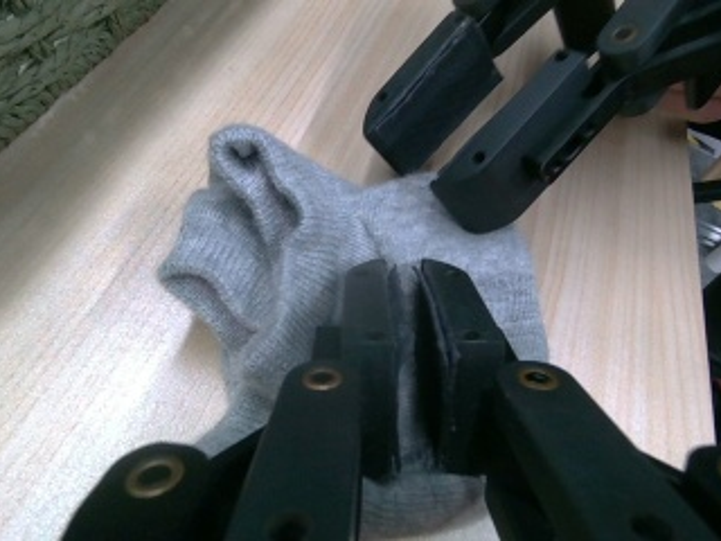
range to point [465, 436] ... 0.069m
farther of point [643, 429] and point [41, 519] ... point [643, 429]
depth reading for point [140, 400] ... 0.099m
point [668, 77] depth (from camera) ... 0.101m
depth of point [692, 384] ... 0.142m
